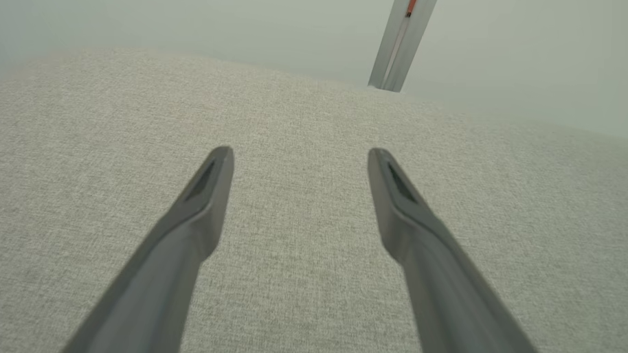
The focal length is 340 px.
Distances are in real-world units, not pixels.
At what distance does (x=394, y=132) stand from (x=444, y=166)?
0.062 metres

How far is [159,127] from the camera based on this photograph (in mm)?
278

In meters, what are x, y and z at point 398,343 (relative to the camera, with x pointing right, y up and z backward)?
(0.045, -0.089, -0.192)

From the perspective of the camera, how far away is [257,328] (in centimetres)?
18.0

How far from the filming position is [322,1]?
64.2cm

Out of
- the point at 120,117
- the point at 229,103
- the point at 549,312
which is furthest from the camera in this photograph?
the point at 229,103

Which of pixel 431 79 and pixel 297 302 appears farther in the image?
pixel 431 79

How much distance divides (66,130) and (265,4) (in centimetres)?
51.1

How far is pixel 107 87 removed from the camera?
312 mm

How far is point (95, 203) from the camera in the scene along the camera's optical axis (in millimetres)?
209

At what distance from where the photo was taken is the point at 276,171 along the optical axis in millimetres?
265

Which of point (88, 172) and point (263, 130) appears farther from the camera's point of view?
point (263, 130)

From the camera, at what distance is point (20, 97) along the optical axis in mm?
279

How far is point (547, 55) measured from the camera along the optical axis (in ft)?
2.326

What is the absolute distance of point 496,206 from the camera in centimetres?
28.9

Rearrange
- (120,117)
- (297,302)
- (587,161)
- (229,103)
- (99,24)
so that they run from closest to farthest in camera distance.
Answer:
(297,302)
(120,117)
(229,103)
(587,161)
(99,24)

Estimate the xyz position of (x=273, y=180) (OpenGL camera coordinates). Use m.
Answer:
(-0.031, -0.002, -0.257)

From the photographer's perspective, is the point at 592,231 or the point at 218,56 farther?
the point at 218,56

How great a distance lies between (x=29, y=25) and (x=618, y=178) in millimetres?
1060

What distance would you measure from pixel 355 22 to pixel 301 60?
0.141 meters

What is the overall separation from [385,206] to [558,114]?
916 mm

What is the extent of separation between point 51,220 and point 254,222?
12.5 centimetres

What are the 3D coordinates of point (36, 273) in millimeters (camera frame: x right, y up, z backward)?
(-149, -53, -172)
